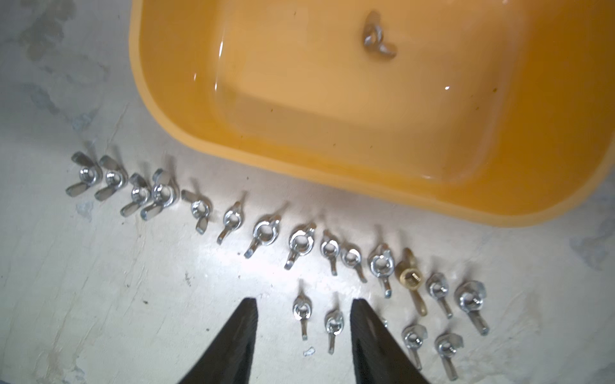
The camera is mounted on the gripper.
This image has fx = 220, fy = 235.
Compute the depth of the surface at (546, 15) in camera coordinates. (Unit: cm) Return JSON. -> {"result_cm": 13.8}
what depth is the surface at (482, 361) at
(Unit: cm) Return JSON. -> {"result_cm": 18.7}
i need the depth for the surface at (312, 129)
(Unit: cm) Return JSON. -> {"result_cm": 17.2}
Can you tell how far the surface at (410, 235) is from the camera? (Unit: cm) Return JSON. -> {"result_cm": 18.0}
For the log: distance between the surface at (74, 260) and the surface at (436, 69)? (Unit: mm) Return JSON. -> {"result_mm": 342}
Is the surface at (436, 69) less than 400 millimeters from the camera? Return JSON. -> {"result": true}
